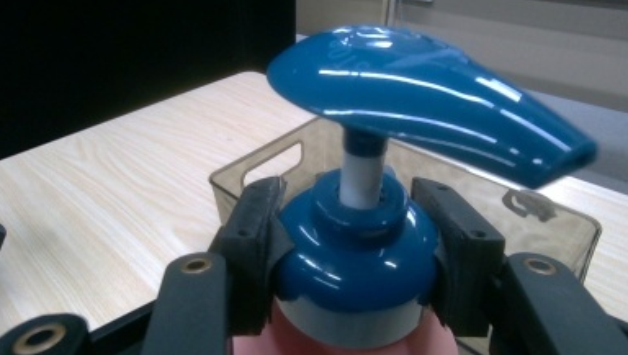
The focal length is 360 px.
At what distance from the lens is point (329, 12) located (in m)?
1.795

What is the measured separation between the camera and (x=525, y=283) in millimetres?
63

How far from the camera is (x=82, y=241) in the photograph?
34.1 centimetres

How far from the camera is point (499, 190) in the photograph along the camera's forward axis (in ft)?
0.963

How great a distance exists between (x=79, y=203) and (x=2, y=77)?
0.625 m

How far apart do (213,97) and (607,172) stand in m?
1.697

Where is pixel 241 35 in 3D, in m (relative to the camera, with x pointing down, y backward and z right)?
(-0.572, -1.428, -0.293)

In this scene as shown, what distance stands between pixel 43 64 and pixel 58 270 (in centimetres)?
75.2

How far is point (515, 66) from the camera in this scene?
1395mm

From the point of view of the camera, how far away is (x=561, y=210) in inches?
10.48

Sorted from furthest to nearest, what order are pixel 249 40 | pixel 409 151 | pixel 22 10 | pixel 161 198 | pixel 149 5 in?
pixel 249 40 → pixel 149 5 → pixel 22 10 → pixel 161 198 → pixel 409 151

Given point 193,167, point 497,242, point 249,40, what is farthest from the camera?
point 249,40

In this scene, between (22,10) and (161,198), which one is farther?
(22,10)

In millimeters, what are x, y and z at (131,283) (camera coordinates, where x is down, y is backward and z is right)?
(91, -301, -156)

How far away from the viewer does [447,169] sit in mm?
318

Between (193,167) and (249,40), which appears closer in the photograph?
(193,167)

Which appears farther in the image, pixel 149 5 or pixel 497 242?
pixel 149 5

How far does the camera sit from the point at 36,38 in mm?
804

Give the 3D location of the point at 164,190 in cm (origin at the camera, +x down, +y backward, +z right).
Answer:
(1.5, -40.4, -17.1)

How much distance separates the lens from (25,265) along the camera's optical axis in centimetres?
31.7

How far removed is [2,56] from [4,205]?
57.9 centimetres

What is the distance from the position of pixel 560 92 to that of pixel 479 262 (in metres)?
1.595

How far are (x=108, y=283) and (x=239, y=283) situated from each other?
0.288 m
